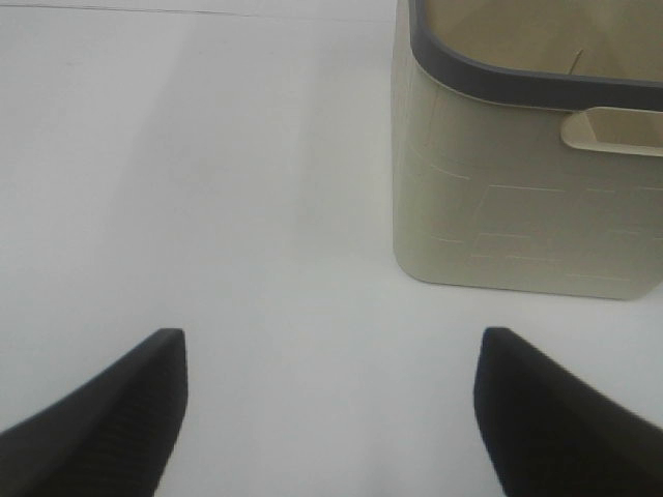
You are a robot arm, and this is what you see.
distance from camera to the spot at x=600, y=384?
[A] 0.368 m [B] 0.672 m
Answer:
[A] 0.368 m
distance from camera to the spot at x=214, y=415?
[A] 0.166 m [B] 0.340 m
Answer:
[B] 0.340 m
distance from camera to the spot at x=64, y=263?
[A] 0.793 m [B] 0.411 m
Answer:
[B] 0.411 m
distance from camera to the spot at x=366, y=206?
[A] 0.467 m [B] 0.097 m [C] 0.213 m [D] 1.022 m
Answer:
[A] 0.467 m
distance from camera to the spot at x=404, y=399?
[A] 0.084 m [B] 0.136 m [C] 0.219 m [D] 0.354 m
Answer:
[D] 0.354 m
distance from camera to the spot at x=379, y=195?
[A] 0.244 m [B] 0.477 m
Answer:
[B] 0.477 m
